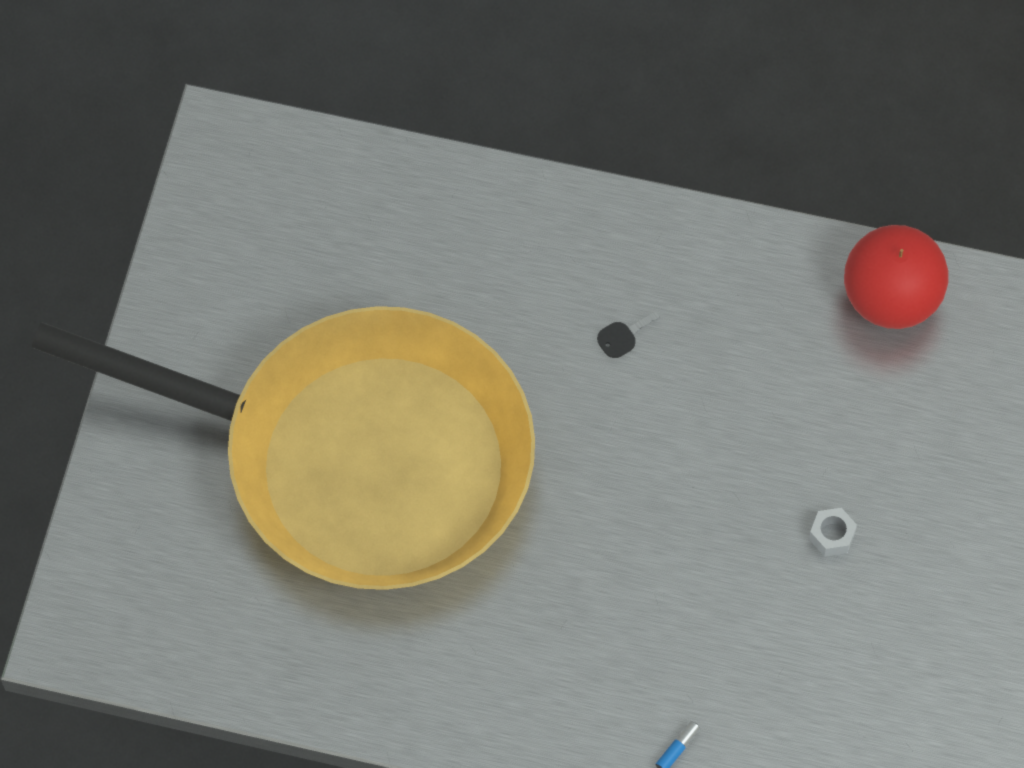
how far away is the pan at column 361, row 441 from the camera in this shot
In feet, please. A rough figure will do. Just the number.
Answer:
10
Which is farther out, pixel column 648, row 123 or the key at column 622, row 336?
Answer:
pixel column 648, row 123
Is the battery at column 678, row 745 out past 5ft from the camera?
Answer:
yes
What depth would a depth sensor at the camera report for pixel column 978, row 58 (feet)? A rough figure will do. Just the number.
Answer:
12
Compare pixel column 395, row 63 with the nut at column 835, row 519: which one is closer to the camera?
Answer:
nut at column 835, row 519
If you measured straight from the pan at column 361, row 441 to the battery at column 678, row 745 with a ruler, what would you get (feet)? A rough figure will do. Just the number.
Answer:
1
